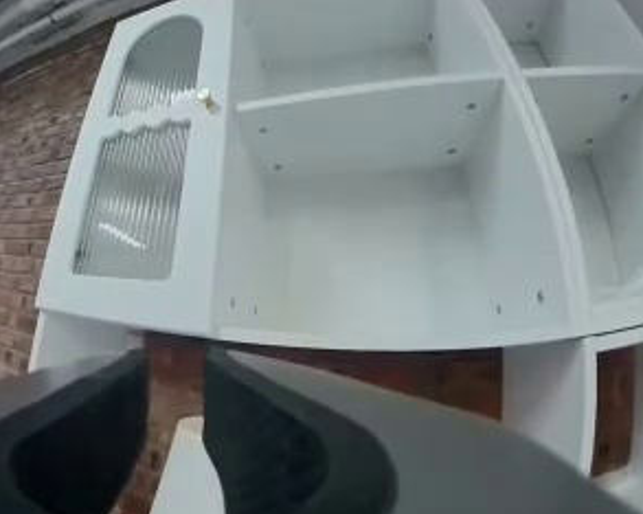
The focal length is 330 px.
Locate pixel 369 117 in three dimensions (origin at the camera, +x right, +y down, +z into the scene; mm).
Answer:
(83, -205, 502)

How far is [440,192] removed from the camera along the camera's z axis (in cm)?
66.0

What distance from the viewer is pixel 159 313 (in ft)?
1.223

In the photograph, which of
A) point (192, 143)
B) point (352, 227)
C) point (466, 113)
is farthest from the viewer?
point (352, 227)

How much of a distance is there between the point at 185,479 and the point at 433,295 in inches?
18.70

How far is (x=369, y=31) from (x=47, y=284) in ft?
2.686

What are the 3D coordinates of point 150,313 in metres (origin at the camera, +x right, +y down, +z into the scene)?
(-0.201, 0.076, 0.373)

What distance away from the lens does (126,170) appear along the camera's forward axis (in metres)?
0.438

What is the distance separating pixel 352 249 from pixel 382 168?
0.543 feet

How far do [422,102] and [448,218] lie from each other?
0.788 feet

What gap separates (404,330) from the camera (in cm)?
61.5

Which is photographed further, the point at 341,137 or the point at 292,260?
the point at 292,260

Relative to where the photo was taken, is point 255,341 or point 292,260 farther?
point 292,260

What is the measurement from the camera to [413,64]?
28.49 inches

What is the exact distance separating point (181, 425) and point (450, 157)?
63.0cm

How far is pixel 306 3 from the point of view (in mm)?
580

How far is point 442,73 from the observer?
67.7 cm

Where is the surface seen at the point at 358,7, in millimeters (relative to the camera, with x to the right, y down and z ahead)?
(118, -501, 610)

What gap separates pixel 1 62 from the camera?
1050mm

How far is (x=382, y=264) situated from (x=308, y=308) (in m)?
0.154

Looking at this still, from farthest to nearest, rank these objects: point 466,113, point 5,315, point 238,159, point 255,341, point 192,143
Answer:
point 5,315
point 466,113
point 238,159
point 192,143
point 255,341

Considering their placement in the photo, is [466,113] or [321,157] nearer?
[466,113]

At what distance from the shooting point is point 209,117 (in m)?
0.434
